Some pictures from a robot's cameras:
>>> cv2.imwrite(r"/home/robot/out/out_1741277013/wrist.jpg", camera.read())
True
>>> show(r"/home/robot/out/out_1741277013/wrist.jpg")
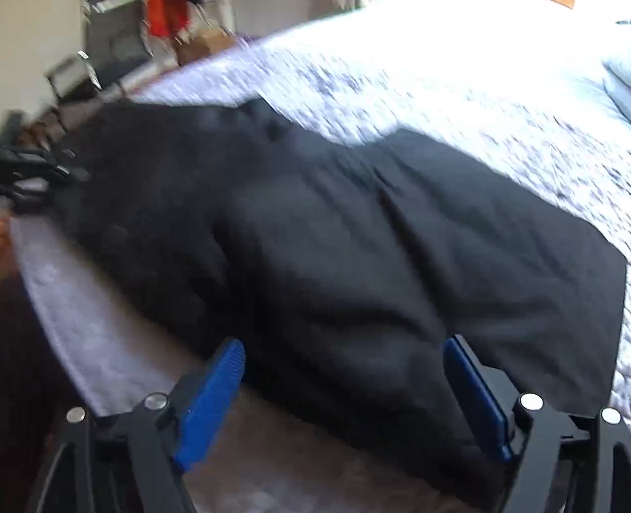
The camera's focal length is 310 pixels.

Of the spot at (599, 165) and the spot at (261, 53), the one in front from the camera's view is the spot at (599, 165).
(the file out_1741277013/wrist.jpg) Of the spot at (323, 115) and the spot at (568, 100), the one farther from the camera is the spot at (568, 100).
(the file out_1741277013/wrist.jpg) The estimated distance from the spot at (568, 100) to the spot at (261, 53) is 87.2cm.
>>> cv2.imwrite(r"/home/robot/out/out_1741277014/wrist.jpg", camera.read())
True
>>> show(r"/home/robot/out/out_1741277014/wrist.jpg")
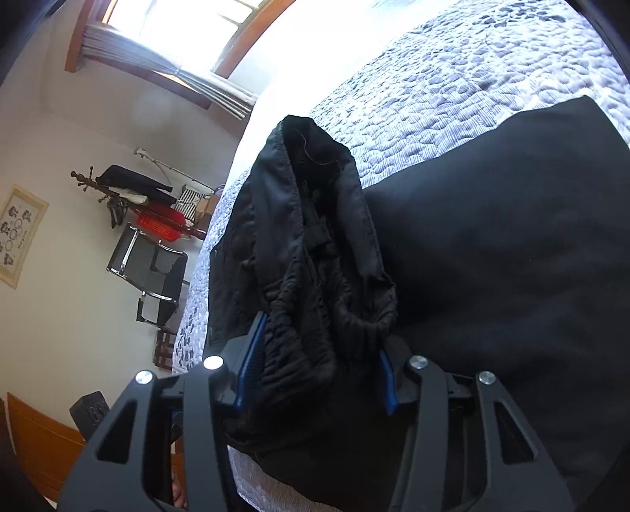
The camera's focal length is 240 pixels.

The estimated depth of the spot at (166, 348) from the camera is 164.9cm.
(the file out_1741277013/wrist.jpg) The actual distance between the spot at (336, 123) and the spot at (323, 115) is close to 3.4cm.
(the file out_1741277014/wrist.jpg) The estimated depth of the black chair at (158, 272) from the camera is 175.8cm.
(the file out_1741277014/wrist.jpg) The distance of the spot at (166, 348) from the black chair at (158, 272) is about 65.6cm.
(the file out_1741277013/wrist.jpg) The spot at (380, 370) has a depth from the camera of 13.8cm.
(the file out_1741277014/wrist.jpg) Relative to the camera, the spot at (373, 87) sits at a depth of 33.8cm.
